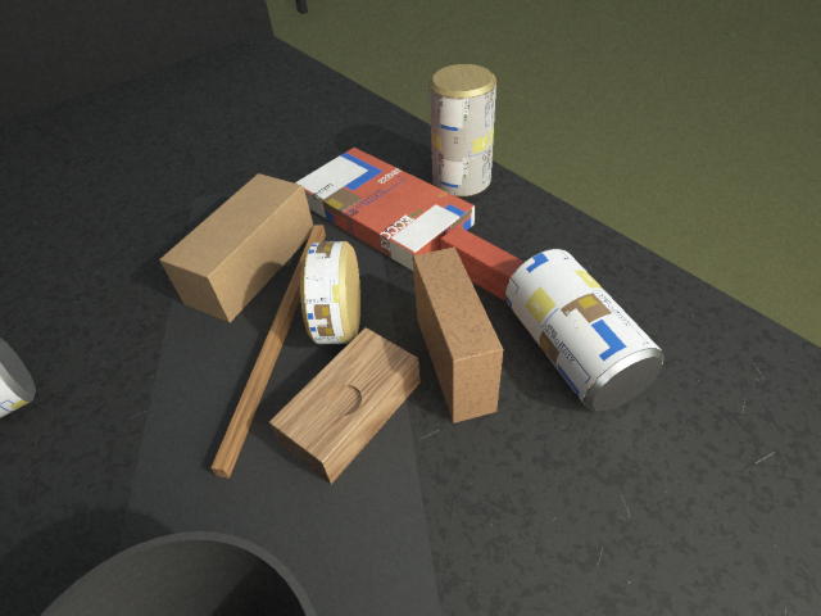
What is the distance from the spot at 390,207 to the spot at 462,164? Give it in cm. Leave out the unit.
8.8

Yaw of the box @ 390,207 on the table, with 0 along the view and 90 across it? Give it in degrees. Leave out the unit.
43

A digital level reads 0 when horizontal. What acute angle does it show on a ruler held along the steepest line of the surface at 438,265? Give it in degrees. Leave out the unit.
0

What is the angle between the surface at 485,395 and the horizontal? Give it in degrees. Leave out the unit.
90

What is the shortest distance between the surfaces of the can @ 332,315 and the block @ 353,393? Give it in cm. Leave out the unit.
0.5

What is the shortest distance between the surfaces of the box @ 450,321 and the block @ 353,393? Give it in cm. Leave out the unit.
1.5

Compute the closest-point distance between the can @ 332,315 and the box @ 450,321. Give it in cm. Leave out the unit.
5.2

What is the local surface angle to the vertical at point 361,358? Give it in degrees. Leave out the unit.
90

